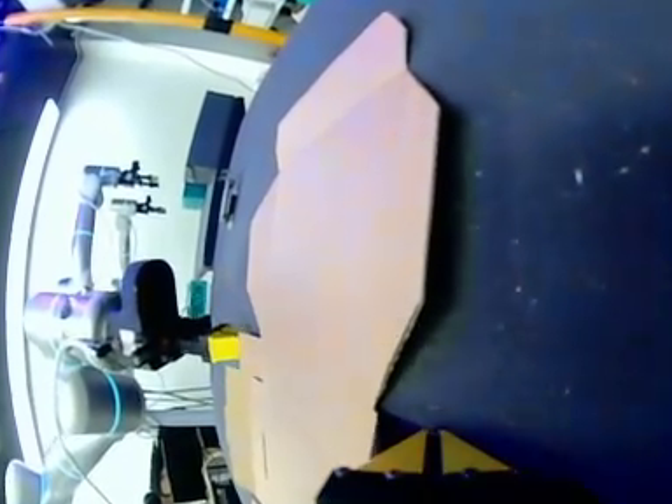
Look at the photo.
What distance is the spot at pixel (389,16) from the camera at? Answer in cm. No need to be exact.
15 centimeters.

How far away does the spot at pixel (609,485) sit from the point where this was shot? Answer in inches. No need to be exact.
2 inches.

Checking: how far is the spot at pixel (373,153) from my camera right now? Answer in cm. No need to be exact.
15 centimeters.

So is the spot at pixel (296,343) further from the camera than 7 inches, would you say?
Yes.

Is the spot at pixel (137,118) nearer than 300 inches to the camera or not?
Yes.

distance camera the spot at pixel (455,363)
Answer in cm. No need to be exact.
9 centimeters.

